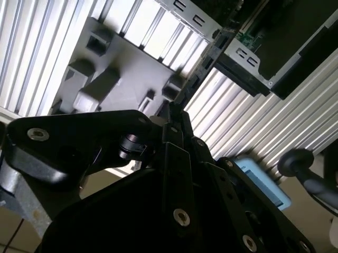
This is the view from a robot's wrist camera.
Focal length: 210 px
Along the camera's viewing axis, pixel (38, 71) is 39.4 centimeters out.
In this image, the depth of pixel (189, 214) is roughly 6.6 centimeters.
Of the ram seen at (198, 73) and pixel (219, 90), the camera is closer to the ram seen at (198, 73).
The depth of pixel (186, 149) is 12.1 centimeters.
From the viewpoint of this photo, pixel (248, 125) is 44.2 centimeters away.
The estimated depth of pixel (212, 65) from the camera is 15.2 centimeters.
